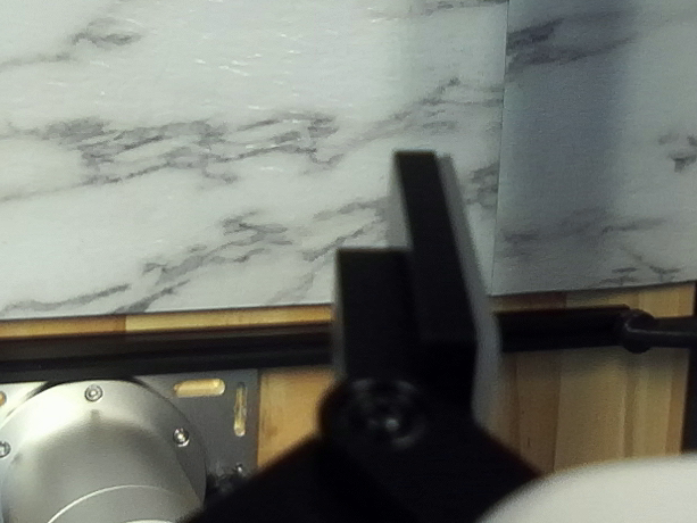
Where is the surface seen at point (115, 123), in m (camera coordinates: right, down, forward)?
(-0.121, -0.072, 0.611)

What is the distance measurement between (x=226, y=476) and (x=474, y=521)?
59.3cm

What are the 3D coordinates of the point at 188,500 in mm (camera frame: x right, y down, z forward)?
(-68, 100, 508)

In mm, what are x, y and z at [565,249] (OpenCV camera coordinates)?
(128, -8, 720)

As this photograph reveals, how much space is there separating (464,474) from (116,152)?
21.10 inches

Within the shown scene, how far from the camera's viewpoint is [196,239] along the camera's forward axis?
641 mm

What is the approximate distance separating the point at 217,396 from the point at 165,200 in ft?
0.380

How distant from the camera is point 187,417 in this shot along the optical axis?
2.144 feet

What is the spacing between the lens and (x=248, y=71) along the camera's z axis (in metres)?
0.629

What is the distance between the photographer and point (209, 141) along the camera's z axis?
63.1 centimetres

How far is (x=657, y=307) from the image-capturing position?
29.70 inches

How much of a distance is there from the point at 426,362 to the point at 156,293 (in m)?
0.540

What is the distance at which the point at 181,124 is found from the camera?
623mm

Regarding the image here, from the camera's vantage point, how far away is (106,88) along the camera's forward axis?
60.5 cm

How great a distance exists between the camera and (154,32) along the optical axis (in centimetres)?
60.7

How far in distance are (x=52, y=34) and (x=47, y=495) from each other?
225 millimetres

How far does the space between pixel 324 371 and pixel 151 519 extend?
0.685ft

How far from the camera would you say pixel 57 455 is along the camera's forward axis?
57.2 centimetres
